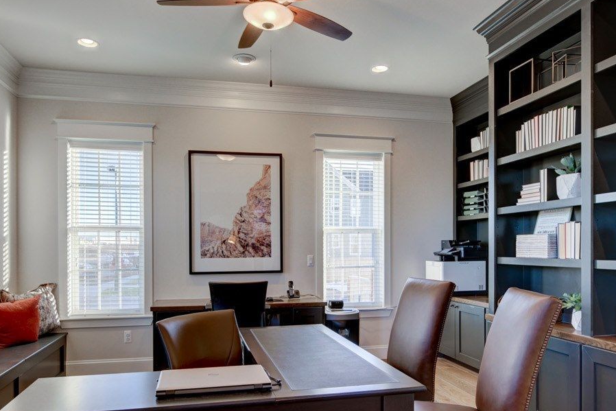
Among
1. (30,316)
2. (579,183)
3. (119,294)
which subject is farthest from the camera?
(119,294)

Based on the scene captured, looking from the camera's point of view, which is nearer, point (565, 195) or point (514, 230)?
point (565, 195)

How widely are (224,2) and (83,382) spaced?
2049 millimetres

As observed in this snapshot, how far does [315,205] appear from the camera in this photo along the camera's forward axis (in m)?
5.02

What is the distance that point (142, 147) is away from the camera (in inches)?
184

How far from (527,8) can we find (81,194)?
4.02 metres

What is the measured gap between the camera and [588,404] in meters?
2.57

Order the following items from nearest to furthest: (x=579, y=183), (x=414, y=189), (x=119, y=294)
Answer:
(x=579, y=183)
(x=119, y=294)
(x=414, y=189)

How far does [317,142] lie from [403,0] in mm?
1968

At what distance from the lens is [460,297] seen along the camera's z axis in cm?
471

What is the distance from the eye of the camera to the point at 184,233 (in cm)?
467

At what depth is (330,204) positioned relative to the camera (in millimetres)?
5115

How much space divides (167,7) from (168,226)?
206 centimetres

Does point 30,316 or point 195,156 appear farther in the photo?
point 195,156

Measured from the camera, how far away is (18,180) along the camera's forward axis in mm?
4366

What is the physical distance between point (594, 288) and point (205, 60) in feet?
11.4

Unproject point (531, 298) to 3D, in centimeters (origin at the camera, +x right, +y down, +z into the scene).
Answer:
(95, 40, 197)

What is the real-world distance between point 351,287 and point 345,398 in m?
3.60

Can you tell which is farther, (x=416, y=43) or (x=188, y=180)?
(x=188, y=180)

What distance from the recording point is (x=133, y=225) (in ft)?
15.0

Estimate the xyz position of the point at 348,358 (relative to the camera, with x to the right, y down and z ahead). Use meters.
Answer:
(0.17, 0.67, 1.97)

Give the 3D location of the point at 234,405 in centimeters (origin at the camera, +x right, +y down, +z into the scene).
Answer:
(-24, 64, 142)

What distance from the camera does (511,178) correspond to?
3.91m
